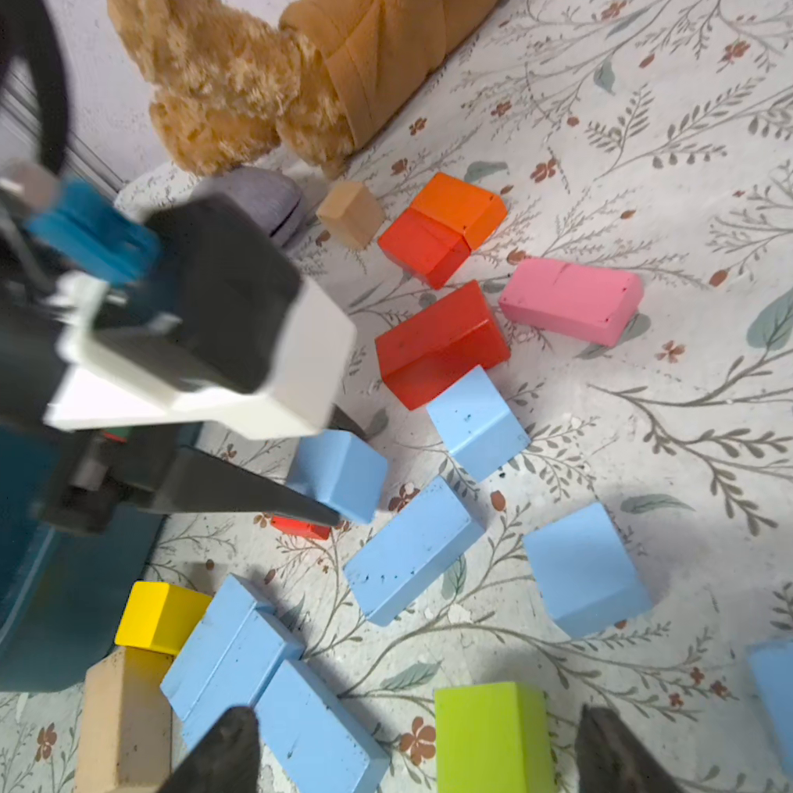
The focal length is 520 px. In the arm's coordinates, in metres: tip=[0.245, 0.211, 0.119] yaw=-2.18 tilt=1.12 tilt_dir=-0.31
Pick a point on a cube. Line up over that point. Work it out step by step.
Cube: at (593, 592)
Spot straight below the gripper: (586, 772)
Gap right in the picture ≈ 0.017 m
Gap up in the picture ≈ 0.045 m
Picture right, in the arm's axes = (cos(yaw), sin(yaw)) = (cos(-2.18), sin(-2.18)) = (-0.572, -0.820)
Picture up, in the arm's axes = (-sin(yaw), cos(yaw)) = (0.820, -0.572)
Move = gap right * picture right + gap up * picture up = 0.017 * (-0.572, -0.820) + 0.045 * (0.820, -0.572) = (0.027, -0.040) m
Target = tip + move = (0.245, 0.211) + (0.027, -0.040) = (0.272, 0.171) m
Distance to move = sqrt(0.027^2 + (-0.040)^2) = 0.048 m
Already lined up (within 0.02 m)? 0.048 >= 0.02, so no
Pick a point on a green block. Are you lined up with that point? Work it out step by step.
Green block: at (494, 761)
Spot straight below the gripper: (586, 772)
Gap right in the picture ≈ -0.020 m
Gap up in the picture ≈ 0.002 m
Picture right, in the arm's axes = (cos(yaw), sin(yaw)) = (cos(-2.18), sin(-2.18)) = (-0.572, -0.820)
Picture up, in the arm's axes = (-sin(yaw), cos(yaw)) = (0.820, -0.572)
Move = gap right * picture right + gap up * picture up = -0.020 * (-0.572, -0.820) + 0.002 * (0.820, -0.572) = (0.013, 0.015) m
Target = tip + move = (0.245, 0.211) + (0.013, 0.015) = (0.258, 0.226) m
Distance to move = sqrt(0.013^2 + 0.015^2) = 0.01985 m
Lined up (within 0.02 m)? 0.01985 < 0.02, so yes
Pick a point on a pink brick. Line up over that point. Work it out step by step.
Pink brick: at (573, 299)
Spot straight below the gripper: (586, 772)
Gap right in the picture ≈ 0.027 m (measured parallel to the ground, though from here the point appears left of the landing spot)
Gap up in the picture ≈ 0.173 m
Picture right, in the arm's axes = (cos(yaw), sin(yaw)) = (cos(-2.18), sin(-2.18)) = (-0.572, -0.820)
Picture up, in the arm's axes = (-sin(yaw), cos(yaw)) = (0.820, -0.572)
Move = gap right * picture right + gap up * picture up = 0.027 * (-0.572, -0.820) + 0.173 * (0.820, -0.572) = (0.126, -0.121) m
Target = tip + move = (0.245, 0.211) + (0.126, -0.121) = (0.371, 0.090) m
Distance to move = sqrt(0.126^2 + (-0.121)^2) = 0.175 m
Already lined up (within 0.02 m)? 0.175 >= 0.02, so no
